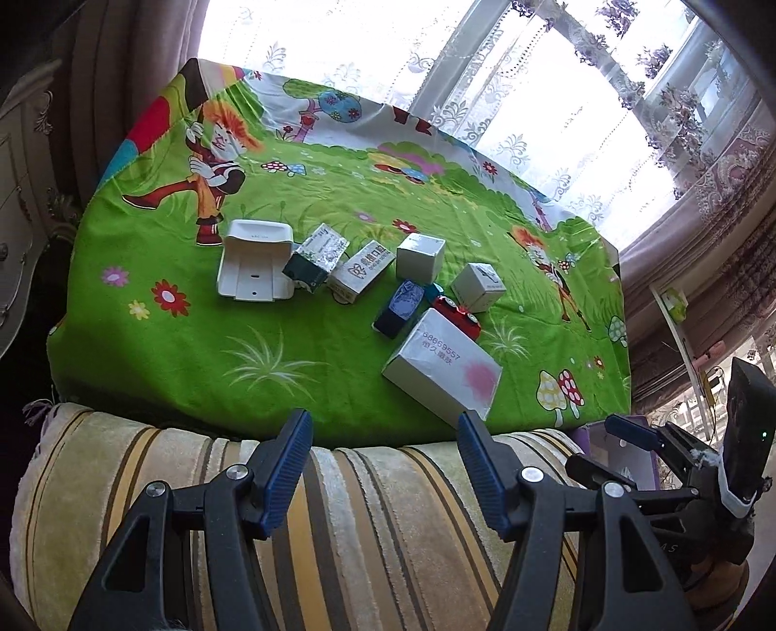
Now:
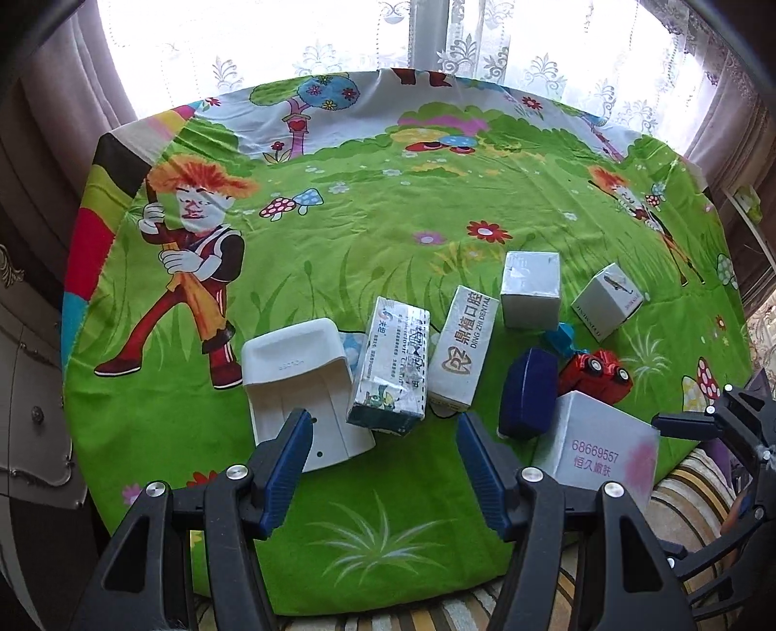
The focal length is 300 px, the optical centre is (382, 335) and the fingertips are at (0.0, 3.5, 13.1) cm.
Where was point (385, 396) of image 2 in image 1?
[312, 256]
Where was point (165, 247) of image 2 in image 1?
[195, 154]
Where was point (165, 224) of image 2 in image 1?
[200, 140]
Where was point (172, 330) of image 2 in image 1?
[182, 201]
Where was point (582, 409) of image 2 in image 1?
[435, 318]
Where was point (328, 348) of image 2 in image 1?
[284, 236]
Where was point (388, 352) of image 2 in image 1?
[320, 243]
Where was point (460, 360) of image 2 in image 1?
[360, 271]
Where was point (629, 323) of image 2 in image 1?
[496, 312]
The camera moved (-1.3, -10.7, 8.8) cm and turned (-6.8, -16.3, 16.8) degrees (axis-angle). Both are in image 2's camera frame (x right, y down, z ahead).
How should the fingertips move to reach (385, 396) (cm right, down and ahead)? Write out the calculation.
In image 1: (312, 256)
Lens distortion: small
Without the rotation = (312, 256) rotated by (6.8, 16.3, -16.8) degrees = (372, 232)
Parallax in y = 232 − 396 = -164 px
Pixels from centre = 232 − 335 = -103 px
Depth = (focal length × move down − pixels from centre × move ahead) ÷ parallax = (300 × (-10.7) − (-103) × 8.8) ÷ (-164) = (-3210 − (-906.4)) ÷ (-164) = -2303.6 ÷ (-164) = 14.0 cm
Right of the camera = (x − centre x) × depth ÷ focal length = (385 − 382) × 14.0 ÷ 300 = 0.1 cm
Down from the camera = (y − centre y) × depth ÷ focal length = (396 − 335) × 14.0 ÷ 300 = 2.8 cm
Offset = (right, down, depth) − fingertips = (0.1, 2.8, 14.0) − (0.0, 3.5, 13.1) = (0.1, -0.7, 0.9) cm
Would the fingertips close on that exact spot? maybe
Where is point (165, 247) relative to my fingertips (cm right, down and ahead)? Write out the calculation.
In image 1: (195, 154)
Lens distortion: too large to triangulate
Depth ≈ 20.4 cm
Right of the camera ≈ -19.1 cm
Down from the camera ≈ -7.8 cm
Offset = (right, down, depth) − fingertips = (-19.1, -7.8, 20.4) − (0.0, 3.5, 13.1) = (-19.1, -11.3, 7.3) cm
Would the fingertips close on that exact spot? no
